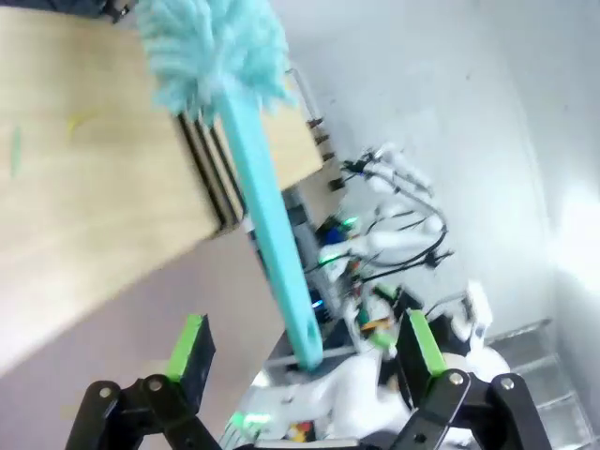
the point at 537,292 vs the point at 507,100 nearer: the point at 507,100
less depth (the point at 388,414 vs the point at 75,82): the point at 75,82
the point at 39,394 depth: 0.33 meters
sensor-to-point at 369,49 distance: 2.75 meters
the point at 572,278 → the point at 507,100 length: 1.68 meters
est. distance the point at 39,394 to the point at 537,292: 4.01 meters
